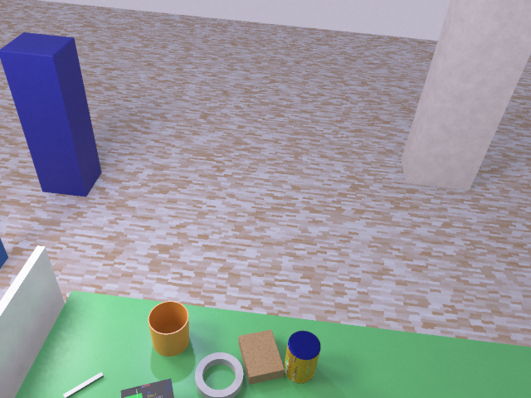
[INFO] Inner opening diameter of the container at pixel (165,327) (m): 0.088
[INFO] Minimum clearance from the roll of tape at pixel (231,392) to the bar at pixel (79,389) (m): 0.208
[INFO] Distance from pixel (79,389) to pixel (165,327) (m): 0.235
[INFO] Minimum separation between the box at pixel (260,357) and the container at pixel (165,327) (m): 0.121
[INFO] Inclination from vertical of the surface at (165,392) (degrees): 90
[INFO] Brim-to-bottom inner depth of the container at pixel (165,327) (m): 0.091
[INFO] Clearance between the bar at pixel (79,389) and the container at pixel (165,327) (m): 0.126
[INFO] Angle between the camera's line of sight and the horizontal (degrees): 40
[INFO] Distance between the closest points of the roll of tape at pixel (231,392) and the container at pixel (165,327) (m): 0.059
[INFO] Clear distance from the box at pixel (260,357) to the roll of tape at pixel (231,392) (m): 0.009
